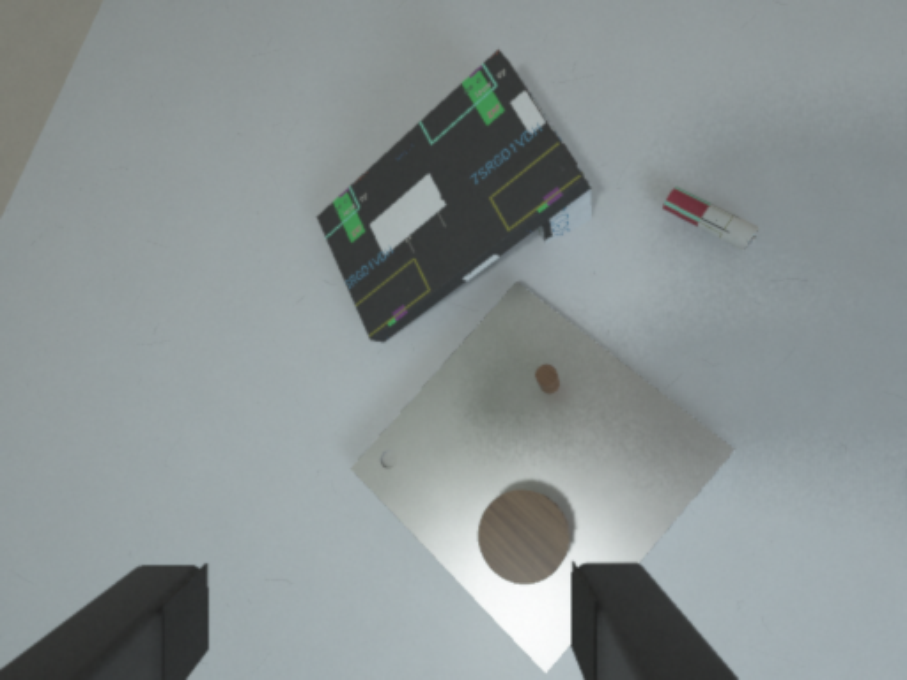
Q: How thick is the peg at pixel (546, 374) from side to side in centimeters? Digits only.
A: 1.1
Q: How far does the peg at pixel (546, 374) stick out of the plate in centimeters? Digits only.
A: 2.2
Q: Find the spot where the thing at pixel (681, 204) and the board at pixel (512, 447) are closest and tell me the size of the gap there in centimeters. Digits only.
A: 8.6
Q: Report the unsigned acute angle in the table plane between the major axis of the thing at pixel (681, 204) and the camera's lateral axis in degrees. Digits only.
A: 37
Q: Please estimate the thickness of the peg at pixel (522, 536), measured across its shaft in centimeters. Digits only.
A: 4.4
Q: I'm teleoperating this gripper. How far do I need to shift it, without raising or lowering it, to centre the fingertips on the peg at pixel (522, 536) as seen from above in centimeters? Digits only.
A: 0.4
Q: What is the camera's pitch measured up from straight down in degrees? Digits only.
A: 20
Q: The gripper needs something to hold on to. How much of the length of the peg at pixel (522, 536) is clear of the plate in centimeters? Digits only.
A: 2.2
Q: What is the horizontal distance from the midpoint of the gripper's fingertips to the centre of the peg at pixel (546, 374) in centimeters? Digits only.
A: 8.4
